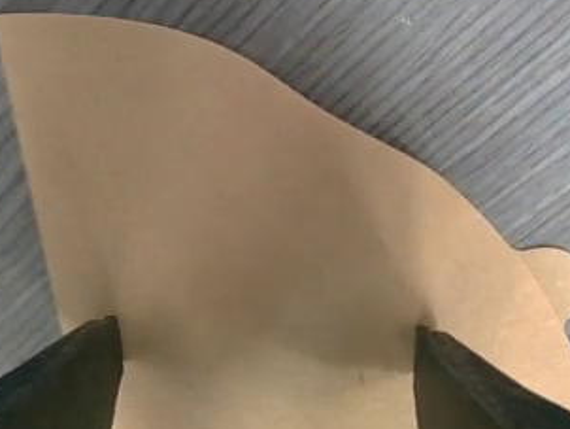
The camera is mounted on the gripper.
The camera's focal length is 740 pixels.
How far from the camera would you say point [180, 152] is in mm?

Around 135 millimetres.

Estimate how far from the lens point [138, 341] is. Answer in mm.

Approximately 149 millimetres.

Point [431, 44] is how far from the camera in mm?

I'd estimate 131 millimetres.

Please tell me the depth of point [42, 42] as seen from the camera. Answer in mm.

It's about 130 millimetres away.

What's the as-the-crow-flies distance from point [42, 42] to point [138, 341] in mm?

~60 millimetres

